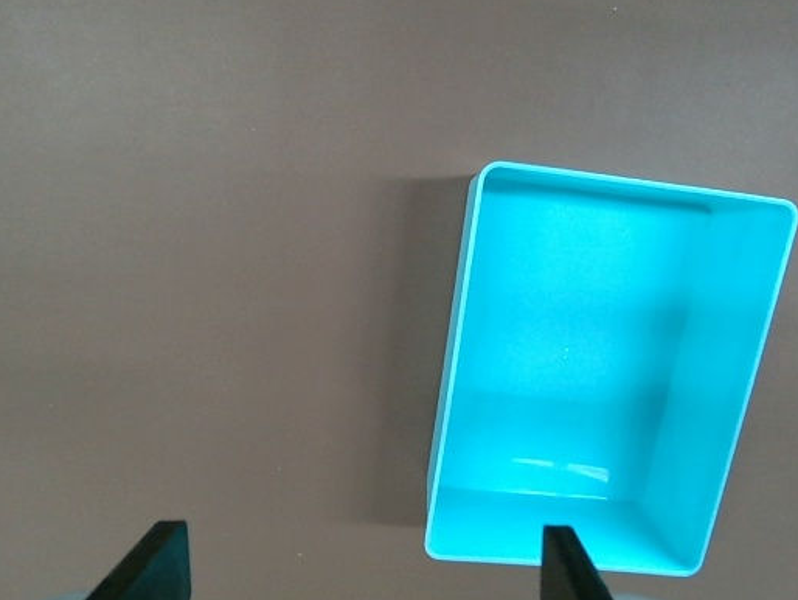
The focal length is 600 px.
Forward distance along the approach axis, fingertips to the bin at pixel [579, 348]? No need to be exact.
0.39 metres

The bin at pixel [579, 348] — left of the gripper or not? Write 1 for yes and 0 for no.
0

